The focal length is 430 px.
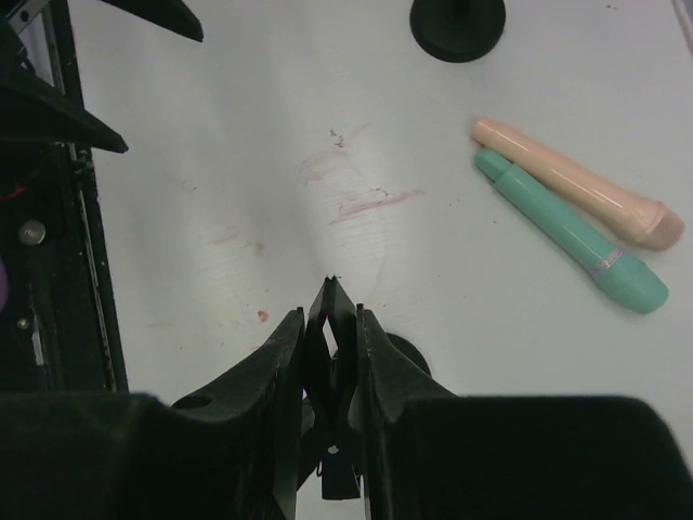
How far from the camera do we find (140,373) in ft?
1.494

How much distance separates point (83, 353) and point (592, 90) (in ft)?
2.106

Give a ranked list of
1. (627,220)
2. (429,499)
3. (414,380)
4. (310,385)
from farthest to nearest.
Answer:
(627,220) > (310,385) > (414,380) > (429,499)

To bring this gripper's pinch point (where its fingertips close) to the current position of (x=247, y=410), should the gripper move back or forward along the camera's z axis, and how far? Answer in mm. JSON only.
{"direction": "back", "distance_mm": 83}

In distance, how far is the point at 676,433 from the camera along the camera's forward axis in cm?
43.1

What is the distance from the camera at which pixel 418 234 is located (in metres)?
0.466

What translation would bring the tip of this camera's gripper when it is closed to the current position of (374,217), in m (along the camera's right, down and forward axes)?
(0.033, -0.069, 0.321)

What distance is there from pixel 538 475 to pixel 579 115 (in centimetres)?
54.4

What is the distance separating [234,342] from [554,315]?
34.4cm

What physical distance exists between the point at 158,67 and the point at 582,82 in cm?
49.5

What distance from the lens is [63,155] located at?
490mm

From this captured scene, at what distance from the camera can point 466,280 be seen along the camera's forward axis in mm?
459

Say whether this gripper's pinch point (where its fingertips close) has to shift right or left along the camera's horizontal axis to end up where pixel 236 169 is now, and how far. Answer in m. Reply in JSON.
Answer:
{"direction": "left", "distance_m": 0.122}

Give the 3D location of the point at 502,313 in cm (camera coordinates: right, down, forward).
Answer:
(16.4, 5.5, 45.3)

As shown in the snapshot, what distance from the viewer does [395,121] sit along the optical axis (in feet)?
1.587

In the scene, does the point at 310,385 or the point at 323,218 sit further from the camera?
the point at 323,218

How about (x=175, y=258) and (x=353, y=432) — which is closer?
(x=353, y=432)

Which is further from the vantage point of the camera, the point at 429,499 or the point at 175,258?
the point at 175,258

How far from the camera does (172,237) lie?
47.4 cm

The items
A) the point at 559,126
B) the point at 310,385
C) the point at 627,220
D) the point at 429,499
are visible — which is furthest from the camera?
the point at 559,126

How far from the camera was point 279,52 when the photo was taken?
19.65 inches

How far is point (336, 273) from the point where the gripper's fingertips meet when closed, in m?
0.315

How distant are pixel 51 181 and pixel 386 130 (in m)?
0.386

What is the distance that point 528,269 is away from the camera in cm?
45.8

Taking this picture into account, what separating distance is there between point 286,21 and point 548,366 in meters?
0.493

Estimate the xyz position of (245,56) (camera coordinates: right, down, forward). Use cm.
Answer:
(-12.3, -24.3, 50.0)

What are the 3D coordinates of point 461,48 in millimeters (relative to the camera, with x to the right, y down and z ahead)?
(127, -243, 479)
